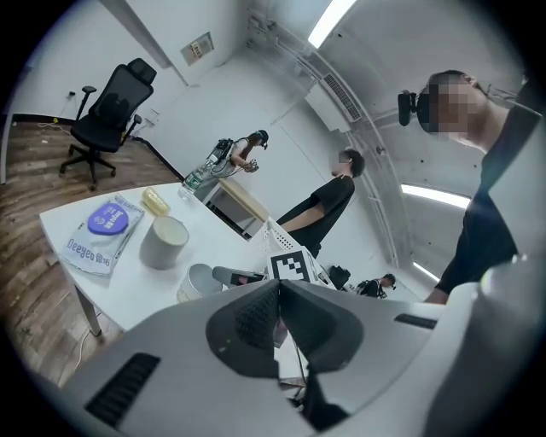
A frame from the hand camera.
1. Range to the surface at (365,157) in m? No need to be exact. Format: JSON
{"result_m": 2.4}
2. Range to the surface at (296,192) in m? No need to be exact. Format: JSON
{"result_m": 2.7}
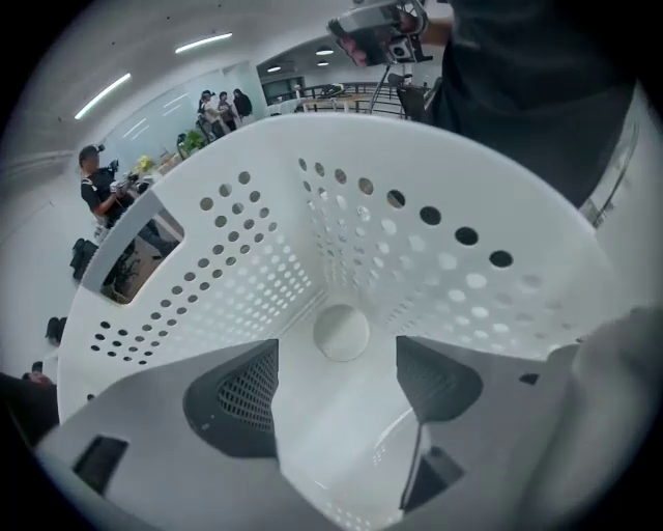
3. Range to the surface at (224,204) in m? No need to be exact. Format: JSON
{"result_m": 0.1}
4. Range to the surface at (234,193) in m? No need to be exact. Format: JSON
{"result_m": 0.1}
